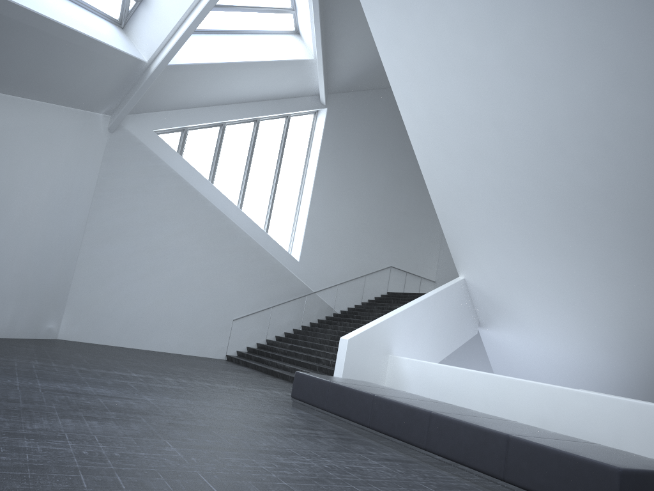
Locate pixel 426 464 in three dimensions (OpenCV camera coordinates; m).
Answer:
(1.11, 2.44, 6.33)

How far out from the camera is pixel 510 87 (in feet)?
34.0

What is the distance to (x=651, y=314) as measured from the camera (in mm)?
11213

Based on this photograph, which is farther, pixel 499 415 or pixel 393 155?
pixel 393 155

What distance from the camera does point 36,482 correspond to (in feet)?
11.4

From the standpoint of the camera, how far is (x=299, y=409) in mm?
9101

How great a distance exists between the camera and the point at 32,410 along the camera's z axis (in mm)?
5480

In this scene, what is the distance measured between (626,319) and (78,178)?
1304 centimetres

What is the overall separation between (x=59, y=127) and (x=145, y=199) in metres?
3.56

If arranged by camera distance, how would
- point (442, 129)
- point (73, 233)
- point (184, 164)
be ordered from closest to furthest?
point (442, 129) → point (73, 233) → point (184, 164)

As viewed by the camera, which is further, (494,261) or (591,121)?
(494,261)

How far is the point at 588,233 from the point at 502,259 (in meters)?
3.43

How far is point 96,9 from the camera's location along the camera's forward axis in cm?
1242

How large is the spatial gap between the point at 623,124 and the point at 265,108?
12.5 meters

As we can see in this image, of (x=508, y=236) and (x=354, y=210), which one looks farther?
(x=354, y=210)

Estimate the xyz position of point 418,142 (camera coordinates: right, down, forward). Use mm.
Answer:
(2297, -2585, 14194)

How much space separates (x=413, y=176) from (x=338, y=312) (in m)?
7.36

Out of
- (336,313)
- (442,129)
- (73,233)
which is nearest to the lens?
(442,129)

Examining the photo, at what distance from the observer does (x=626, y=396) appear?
45.6ft

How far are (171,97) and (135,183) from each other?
8.55 ft

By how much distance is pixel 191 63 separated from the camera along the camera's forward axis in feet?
49.0

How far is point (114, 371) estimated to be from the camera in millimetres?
9689

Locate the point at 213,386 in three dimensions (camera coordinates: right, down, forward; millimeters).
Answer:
(-2029, 2521, 10137)
